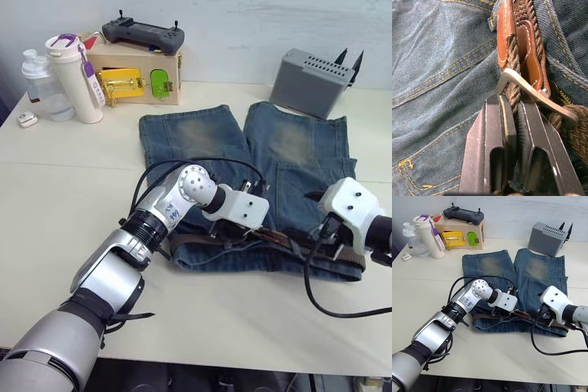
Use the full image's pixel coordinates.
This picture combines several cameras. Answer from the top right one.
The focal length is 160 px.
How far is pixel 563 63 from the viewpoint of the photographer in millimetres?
95

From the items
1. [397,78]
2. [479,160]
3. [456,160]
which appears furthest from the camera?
[397,78]

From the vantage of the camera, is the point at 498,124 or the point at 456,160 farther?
the point at 456,160

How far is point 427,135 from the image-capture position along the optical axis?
0.471 ft

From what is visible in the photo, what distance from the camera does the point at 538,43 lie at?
8.9cm

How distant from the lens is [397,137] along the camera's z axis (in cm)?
16.4

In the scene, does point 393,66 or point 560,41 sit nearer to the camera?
point 560,41

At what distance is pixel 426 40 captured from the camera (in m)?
0.184

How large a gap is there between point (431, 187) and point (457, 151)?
4.2cm

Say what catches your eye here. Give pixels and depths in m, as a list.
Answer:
- small silver metal buckle [537,96]: 0.075 m
- dark brown woven belt [518,65]: 0.081 m

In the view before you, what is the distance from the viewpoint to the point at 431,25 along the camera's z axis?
0.183 m

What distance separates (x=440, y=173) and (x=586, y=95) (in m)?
0.121

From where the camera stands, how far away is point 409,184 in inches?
5.71

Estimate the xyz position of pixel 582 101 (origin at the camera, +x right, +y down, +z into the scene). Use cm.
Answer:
(5.3, 0.2, 9.1)

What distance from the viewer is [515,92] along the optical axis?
0.077 m

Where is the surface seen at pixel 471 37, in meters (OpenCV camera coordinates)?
(-0.017, -0.055, 0.146)

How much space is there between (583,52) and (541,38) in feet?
0.102
